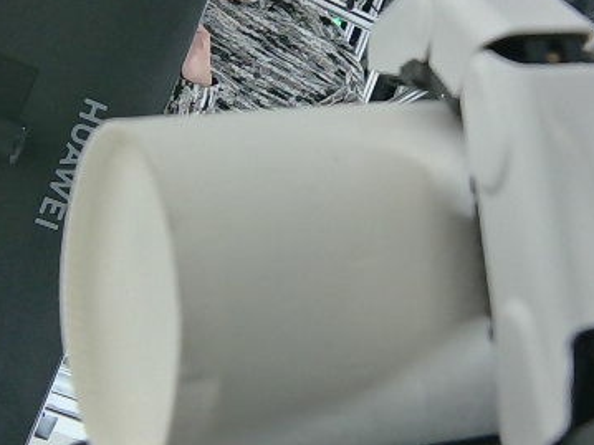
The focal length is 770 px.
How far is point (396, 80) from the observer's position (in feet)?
0.412

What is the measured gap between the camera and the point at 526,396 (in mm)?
82

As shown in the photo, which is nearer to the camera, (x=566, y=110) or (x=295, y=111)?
(x=566, y=110)

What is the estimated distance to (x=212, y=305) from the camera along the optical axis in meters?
0.092

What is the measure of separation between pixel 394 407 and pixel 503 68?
4.4 cm

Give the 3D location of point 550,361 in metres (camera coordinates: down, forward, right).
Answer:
(0.014, 0.079, 0.026)

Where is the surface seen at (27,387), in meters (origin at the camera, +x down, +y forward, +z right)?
(0.127, 0.597, -0.207)

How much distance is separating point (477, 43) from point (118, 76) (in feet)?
1.778

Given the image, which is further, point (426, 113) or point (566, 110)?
point (426, 113)

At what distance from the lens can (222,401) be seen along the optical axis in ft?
0.303

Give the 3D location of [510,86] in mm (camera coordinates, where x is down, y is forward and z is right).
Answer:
(-16, 87, 24)

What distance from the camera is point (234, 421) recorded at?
93 millimetres

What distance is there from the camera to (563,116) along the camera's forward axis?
0.085 m

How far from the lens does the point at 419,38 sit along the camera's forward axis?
0.111 meters

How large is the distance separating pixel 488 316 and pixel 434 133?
26 millimetres

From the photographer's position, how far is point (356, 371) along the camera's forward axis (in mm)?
95

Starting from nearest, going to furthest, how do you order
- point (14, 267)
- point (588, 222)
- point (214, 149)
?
point (588, 222) < point (214, 149) < point (14, 267)

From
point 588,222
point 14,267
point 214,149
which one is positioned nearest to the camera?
point 588,222

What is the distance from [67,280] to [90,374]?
1.5 centimetres

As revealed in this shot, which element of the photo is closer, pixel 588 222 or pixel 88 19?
pixel 588 222

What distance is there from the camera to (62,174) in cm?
59.4

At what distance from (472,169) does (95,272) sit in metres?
0.058
